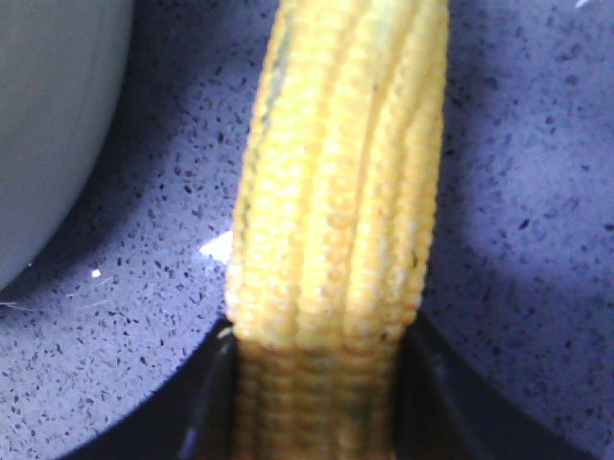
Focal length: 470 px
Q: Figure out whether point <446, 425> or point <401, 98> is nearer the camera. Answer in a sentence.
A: Of point <401, 98> and point <446, 425>, the one in front from the camera's view is point <446, 425>.
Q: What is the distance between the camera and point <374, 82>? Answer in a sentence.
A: The camera is separated from point <374, 82> by 3.7 inches.
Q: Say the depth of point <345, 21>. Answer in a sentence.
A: Point <345, 21> has a depth from the camera of 3.8 inches.
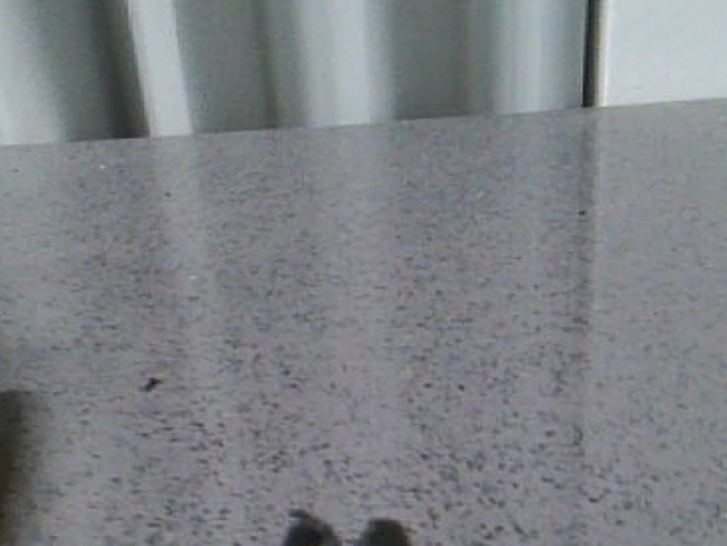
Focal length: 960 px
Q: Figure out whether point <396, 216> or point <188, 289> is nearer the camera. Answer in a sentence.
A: Of point <188, 289> and point <396, 216>, the one in front from the camera's view is point <188, 289>.
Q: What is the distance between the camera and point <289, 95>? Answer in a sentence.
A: The camera is separated from point <289, 95> by 26.5 inches.
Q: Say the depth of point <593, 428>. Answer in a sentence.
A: Point <593, 428> has a depth from the camera of 12.1 inches.
